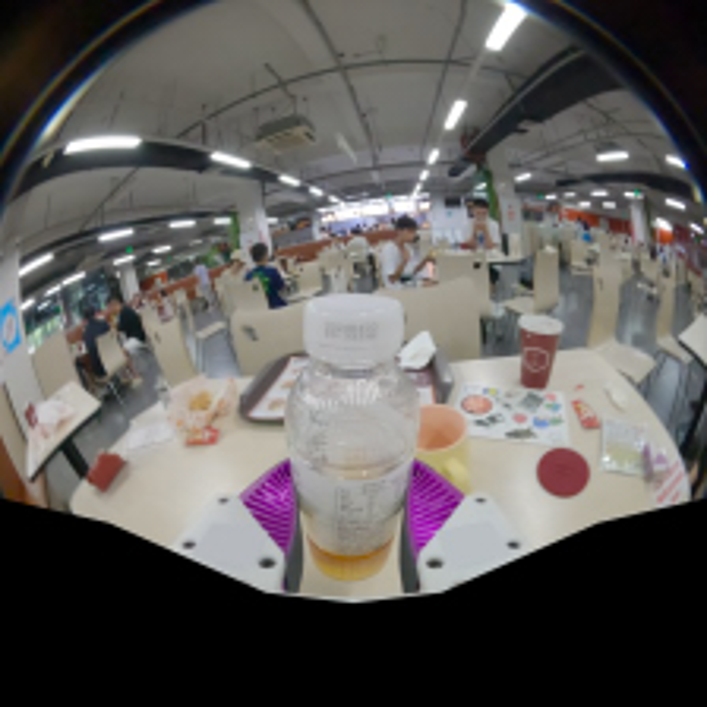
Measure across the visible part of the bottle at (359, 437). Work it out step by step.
True size ≈ 4.6 cm
Edges: (288, 437), (415, 437)
Size in the image = 415 - 288 = 127 px
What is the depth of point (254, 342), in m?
0.939
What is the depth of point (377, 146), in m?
5.283
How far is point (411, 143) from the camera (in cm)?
515.4
